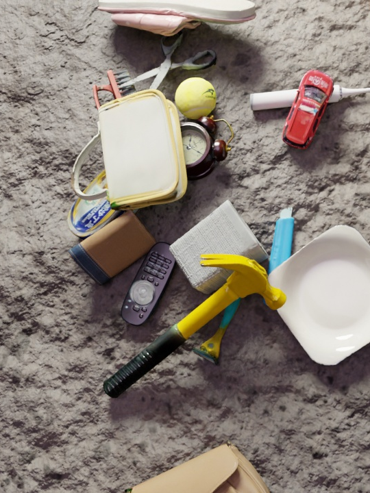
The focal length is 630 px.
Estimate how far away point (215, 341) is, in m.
0.919
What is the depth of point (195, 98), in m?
0.968
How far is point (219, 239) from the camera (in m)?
0.884
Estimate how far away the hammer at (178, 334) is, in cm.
89.8
